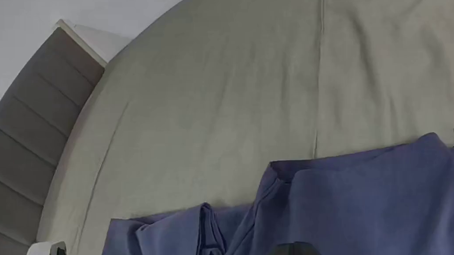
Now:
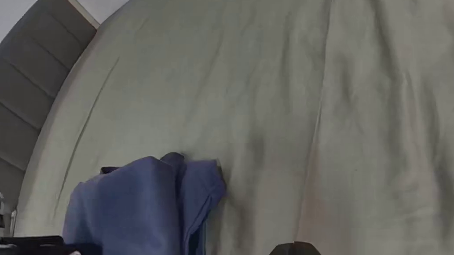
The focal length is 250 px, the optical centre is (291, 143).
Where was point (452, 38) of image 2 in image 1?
[430, 58]
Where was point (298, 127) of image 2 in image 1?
[298, 153]
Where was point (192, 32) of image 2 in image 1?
[198, 71]
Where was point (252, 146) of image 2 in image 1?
[260, 172]
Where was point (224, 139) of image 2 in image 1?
[236, 168]
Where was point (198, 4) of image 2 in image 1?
[201, 43]
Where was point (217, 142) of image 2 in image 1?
[230, 170]
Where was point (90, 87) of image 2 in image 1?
[104, 125]
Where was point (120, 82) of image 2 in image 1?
[134, 120]
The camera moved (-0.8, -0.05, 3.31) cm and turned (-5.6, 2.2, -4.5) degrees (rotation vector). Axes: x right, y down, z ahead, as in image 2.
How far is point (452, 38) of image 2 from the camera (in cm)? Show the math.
In image 1: (430, 58)
Lens distortion: too large to triangulate
Estimated depth ≈ 19.9 cm
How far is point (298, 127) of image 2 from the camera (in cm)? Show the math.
In image 1: (298, 153)
Lens distortion: small
Without the rotation = (298, 153) rotated by (5.6, -2.2, 4.5) degrees = (289, 129)
Parallax in x = 289 − 298 = -9 px, too small to triangulate
Estimated depth ≈ 21.0 cm
